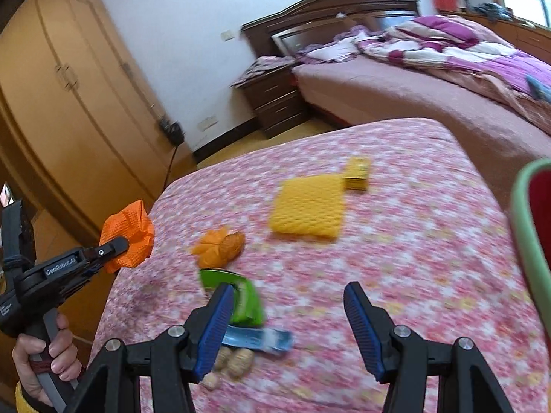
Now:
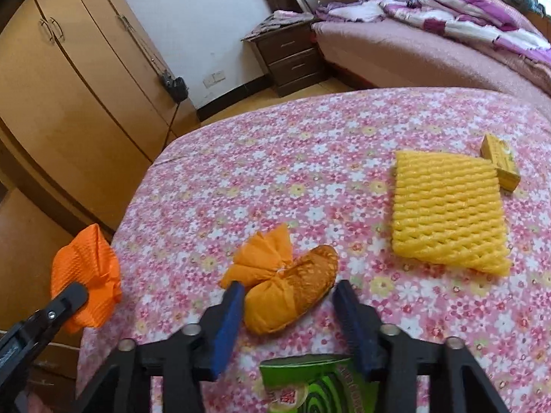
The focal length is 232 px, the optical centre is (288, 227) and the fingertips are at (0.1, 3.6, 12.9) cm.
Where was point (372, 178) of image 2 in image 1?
[275, 197]
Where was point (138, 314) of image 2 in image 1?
[148, 283]
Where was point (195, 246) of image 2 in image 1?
[184, 242]
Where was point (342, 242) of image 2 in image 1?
[253, 230]
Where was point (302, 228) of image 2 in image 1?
[236, 227]
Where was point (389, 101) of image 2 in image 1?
[302, 147]
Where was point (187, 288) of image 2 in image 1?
[178, 263]
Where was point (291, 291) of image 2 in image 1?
[217, 247]
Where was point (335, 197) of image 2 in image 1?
[254, 210]
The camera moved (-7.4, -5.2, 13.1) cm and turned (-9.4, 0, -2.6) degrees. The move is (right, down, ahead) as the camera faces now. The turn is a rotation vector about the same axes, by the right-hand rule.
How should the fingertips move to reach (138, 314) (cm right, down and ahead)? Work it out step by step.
Match in image 1: (148, 283)
Lens distortion: too large to triangulate
Depth ≈ 16.2 cm
Right of the camera ≈ -13.2 cm
Down from the camera ≈ 7.7 cm
Offset = (right, down, depth) - fingertips = (-13.2, 7.7, 16.2) - (0.1, 3.6, 12.9) = (-13.3, 4.1, 3.3) cm
If I closed now, would that point be between the fingertips? no
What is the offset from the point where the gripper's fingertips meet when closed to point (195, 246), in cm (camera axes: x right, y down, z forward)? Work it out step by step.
Match in image 1: (184, 242)
Lens distortion: small
Corrected for the turn = (184, 242) rotated by (9.4, 0, 2.6) degrees = (184, 199)
Shift in y = 199 - 246 = -47 px
Pixels from centre = 199 - 227 = -28 px
Depth = (focal length * move down - pixels from centre * move ahead) / shift = (232 * (-5.2) - (-28) * 13.1) / (-47) = (-1206.4 - (-366.8)) / (-47) = -839.6 / (-47) = 17.9 cm
Right of the camera ≈ -7.6 cm
Down from the camera ≈ 1.5 cm
Offset = (right, down, depth) - fingertips = (-7.6, 1.5, 17.9) - (0.1, 3.6, 12.9) = (-7.7, -2.1, 5.0) cm
If I closed now, would that point be between the fingertips? no
